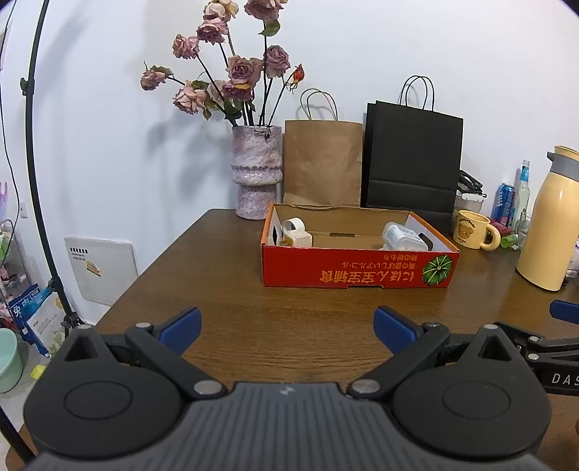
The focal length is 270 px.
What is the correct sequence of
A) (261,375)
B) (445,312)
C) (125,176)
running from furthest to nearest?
(125,176), (445,312), (261,375)

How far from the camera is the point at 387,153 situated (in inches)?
23.85

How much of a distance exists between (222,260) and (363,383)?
0.450 meters

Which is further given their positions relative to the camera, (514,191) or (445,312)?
(514,191)

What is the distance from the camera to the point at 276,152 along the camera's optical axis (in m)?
0.645

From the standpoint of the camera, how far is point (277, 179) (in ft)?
2.187

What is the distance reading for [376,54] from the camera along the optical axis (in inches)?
23.32

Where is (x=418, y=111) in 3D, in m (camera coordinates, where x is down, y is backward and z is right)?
(-0.324, -0.560, 0.325)

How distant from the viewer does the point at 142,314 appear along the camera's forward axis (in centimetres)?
32.8

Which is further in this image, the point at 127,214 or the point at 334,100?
the point at 127,214

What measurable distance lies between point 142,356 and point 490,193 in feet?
3.252

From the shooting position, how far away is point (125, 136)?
2.414 ft

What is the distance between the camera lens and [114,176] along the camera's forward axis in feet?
2.603

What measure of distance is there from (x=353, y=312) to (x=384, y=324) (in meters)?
0.244

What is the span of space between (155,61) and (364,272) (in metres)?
0.846

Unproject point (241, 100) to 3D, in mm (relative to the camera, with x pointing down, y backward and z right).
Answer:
(-314, -538, -105)

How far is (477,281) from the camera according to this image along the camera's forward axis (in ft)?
1.429

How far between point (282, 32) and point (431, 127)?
1.573 ft

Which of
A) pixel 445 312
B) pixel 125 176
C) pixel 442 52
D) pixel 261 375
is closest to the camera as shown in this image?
pixel 261 375

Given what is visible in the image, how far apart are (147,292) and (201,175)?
0.491 meters

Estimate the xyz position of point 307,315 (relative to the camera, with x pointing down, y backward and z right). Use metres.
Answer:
(0.099, -0.354, 0.025)

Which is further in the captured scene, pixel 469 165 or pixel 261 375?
pixel 469 165

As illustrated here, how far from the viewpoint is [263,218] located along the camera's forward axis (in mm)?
698
